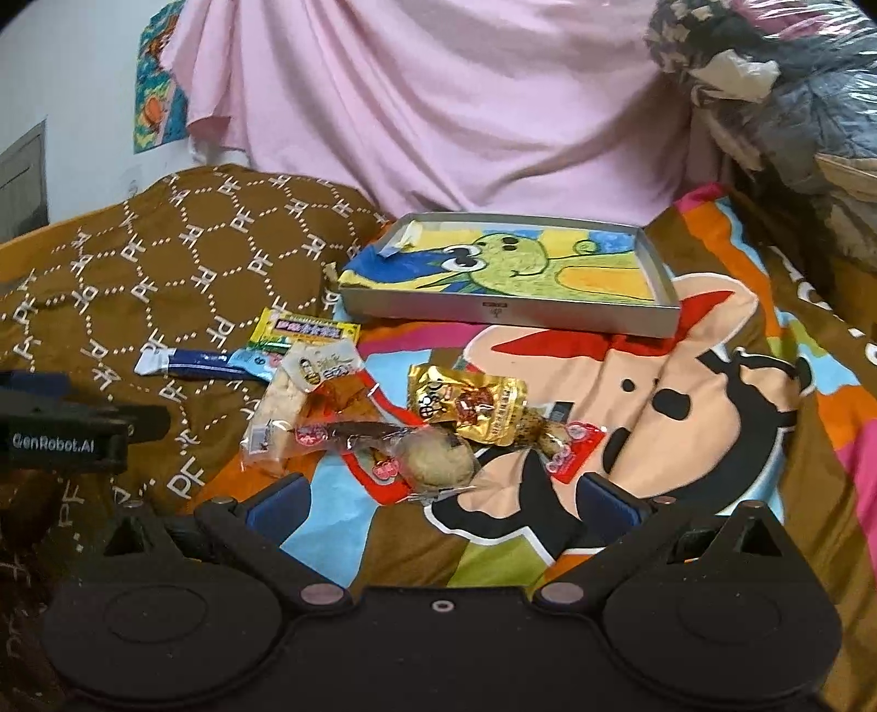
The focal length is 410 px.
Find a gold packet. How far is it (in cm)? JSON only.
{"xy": [485, 406], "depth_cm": 33.6}
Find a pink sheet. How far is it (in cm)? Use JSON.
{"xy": [537, 107], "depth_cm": 52.9}
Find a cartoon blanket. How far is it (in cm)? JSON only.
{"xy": [756, 404], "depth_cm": 24.4}
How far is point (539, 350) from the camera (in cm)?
37.9
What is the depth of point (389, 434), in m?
0.298
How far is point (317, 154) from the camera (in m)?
0.574
